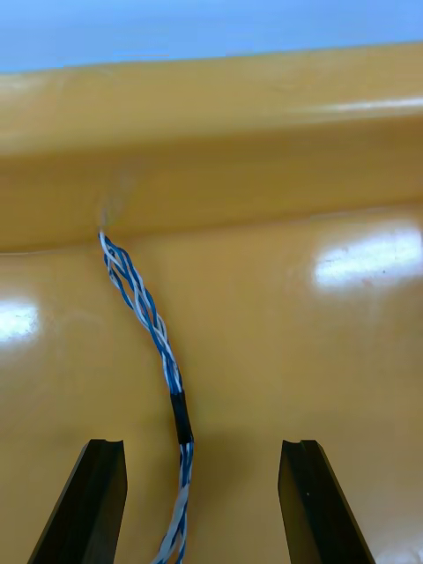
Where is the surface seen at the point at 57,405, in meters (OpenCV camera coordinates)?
(-0.050, 0.043, 0.119)

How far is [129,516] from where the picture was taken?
0.390 feet

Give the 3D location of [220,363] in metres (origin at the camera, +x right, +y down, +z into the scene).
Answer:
(0.006, 0.029, 0.124)

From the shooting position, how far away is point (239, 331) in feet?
0.412

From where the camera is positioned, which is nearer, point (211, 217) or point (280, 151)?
point (280, 151)

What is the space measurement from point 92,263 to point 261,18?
12.4cm

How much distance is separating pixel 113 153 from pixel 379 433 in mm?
131

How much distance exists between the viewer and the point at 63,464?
118 millimetres

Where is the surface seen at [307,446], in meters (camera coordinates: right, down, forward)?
(0.029, 0.045, 0.095)

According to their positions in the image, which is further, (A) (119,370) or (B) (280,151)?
(A) (119,370)

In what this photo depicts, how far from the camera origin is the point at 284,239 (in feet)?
0.423

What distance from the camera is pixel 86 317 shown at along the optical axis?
122 millimetres

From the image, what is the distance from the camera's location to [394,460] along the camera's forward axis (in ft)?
0.420

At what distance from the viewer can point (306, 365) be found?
0.417ft

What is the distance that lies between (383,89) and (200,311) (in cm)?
8.4

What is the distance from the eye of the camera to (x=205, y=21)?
14.2cm

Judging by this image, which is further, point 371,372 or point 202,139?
point 371,372

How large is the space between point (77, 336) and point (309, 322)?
84 millimetres

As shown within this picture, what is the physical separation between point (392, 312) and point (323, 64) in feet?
0.318

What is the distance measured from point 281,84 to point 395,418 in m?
0.123

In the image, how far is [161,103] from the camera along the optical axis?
0.063 meters
